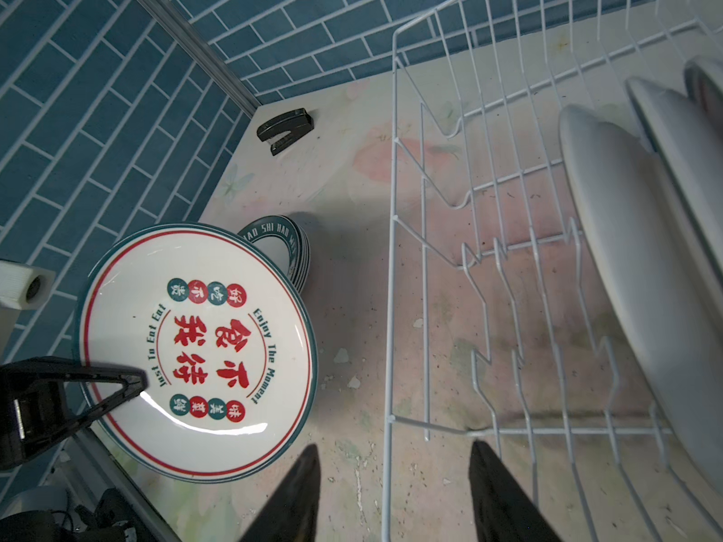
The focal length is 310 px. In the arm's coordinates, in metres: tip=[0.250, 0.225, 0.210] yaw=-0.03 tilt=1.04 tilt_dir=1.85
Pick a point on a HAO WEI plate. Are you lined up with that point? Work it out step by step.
HAO WEI plate: at (189, 307)
Spot straight below the gripper: (499, 459)
Offset right in the picture ≈ -0.196 m
Offset up in the picture ≈ 0.102 m
Picture right, in the arm's axes = (cos(yaw), sin(yaw)) = (cos(-0.03), sin(-0.03)) = (1.000, -0.030)
Picture up, in the arm's axes = (-sin(yaw), cos(yaw)) = (0.030, 1.000)
Move = offset right × picture right + offset up × picture up = -0.196 × (1.000, -0.030) + 0.102 × (0.030, 1.000) = (-0.193, 0.108) m
Target = tip + move = (0.250, 0.225) + (-0.193, 0.108) = (0.057, 0.333) m
Length of the move = √((-0.193)² + 0.108²) = 0.221 m
Lined up (within 0.02 m)? 0.221 ≥ 0.02, so no
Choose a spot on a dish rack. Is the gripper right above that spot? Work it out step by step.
Dish rack: at (502, 177)
Spot straight below the gripper: (499, 459)
Offset right in the picture ≈ 0.052 m
Offset up in the picture ≈ 0.262 m
Picture right, in the arm's axes = (cos(yaw), sin(yaw)) = (cos(-0.03), sin(-0.03)) = (1.000, -0.030)
Picture up, in the arm's axes = (-sin(yaw), cos(yaw)) = (0.030, 1.000)
Move = offset right × picture right + offset up × picture up = 0.052 × (1.000, -0.030) + 0.262 × (0.030, 1.000) = (0.060, 0.260) m
Target = tip + move = (0.250, 0.225) + (0.060, 0.260) = (0.310, 0.485) m
Length of the move = √(0.060² + 0.260²) = 0.267 m
Lined up (within 0.02 m)? 0.267 ≥ 0.02, so no
